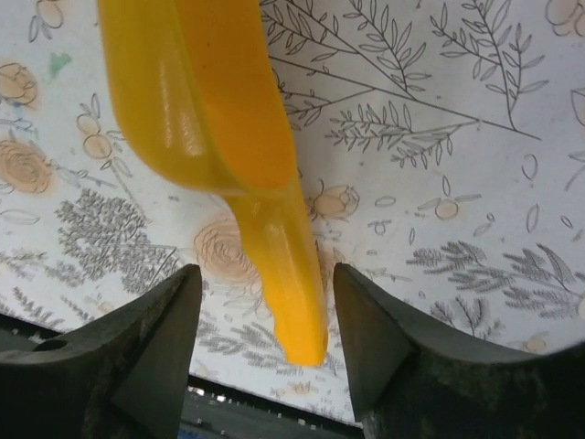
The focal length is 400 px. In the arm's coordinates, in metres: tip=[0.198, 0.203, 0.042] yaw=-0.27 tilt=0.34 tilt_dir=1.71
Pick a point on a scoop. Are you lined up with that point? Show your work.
Scoop: pixel (193, 91)
Where the gripper would land: (267, 267)
Gap right in the image ≈ -0.015 m
Gap up in the image ≈ 0.072 m
Image right, in the arm's axes = (cos(yaw), sin(yaw)) = (cos(-0.27), sin(-0.27)) = (0.964, -0.267)
Image up, in the arm's axes = (-sin(yaw), cos(yaw)) = (0.267, 0.964)
Move = gap right · image right + gap up · image up = -0.015 · (0.964, -0.267) + 0.072 · (0.267, 0.964) = (0.005, 0.073) m
Goal = tip + move = (0.198, 0.203) + (0.005, 0.073) = (0.203, 0.276) m
Length of the move = √(0.005² + 0.073²) = 0.073 m
Lined up (within 0.02 m)? 0.073 ≥ 0.02, so no
